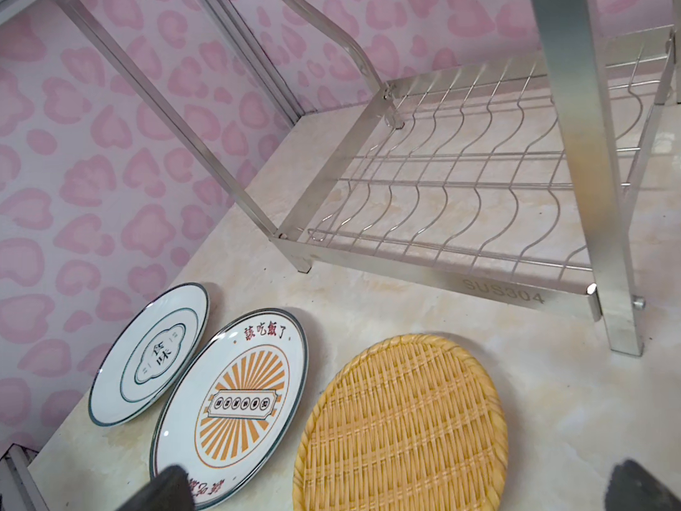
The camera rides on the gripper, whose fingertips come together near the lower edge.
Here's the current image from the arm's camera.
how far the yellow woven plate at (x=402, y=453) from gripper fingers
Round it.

I estimate 25cm.

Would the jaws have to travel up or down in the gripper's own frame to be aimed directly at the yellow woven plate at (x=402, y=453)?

It's down.

